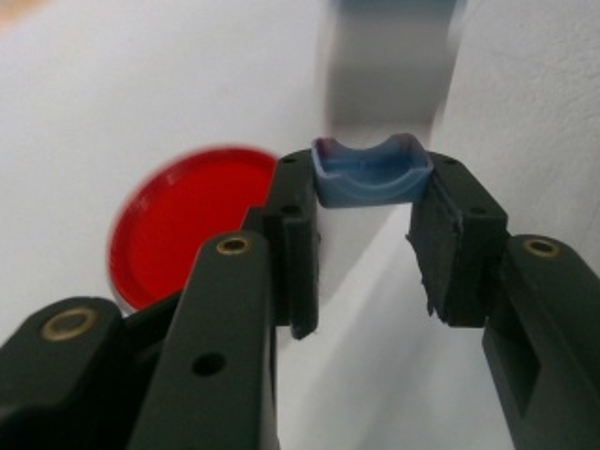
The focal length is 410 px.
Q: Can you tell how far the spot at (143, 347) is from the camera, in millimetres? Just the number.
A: 73
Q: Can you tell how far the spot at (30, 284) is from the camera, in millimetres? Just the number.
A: 179
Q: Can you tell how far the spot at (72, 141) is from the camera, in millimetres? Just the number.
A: 226
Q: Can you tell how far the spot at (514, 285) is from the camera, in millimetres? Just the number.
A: 68
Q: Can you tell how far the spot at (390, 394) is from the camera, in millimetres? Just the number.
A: 122
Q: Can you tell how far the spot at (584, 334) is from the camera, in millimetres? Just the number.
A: 52
